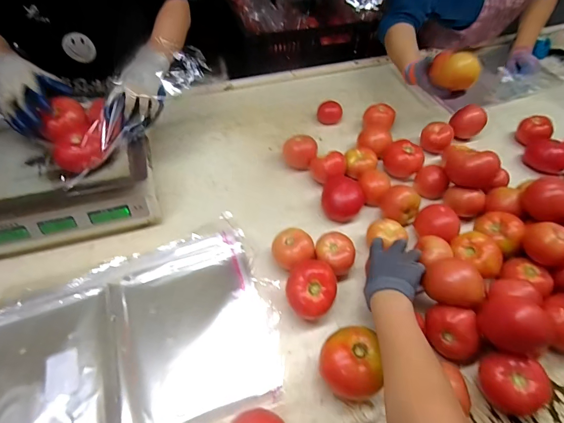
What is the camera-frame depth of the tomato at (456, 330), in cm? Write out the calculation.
Edge pixels: (452, 306), (452, 361)
Physical span parallel to the image plane ≈ 8.7 cm
Span in the image = 361 − 306 = 55 px
Focal length ≈ 340 px
Distance = focal length × physical span / span in the image = 340 × 8.7 / 55 = 53.8 cm
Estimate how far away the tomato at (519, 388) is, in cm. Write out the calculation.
Edge pixels: (479, 384), (551, 384)
Physical span parallel to the image plane ≈ 10.7 cm
Span in the image = 551 − 479 = 72 px
Distance = focal length × physical span / span in the image = 340 × 10.7 / 72 = 50.5 cm
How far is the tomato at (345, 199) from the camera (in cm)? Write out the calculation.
Edge pixels: (342, 175), (342, 223)
Physical span parallel to the image plane ≈ 10.1 cm
Span in the image = 223 − 175 = 48 px
Distance = focal length × physical span / span in the image = 340 × 10.1 / 48 = 71.5 cm
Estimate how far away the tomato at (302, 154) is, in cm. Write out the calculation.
Edge pixels: (300, 134), (300, 170)
Physical span parallel to the image plane ≈ 8.5 cm
Span in the image = 170 − 134 = 36 px
Distance = focal length × physical span / span in the image = 340 × 8.5 / 36 = 80.3 cm
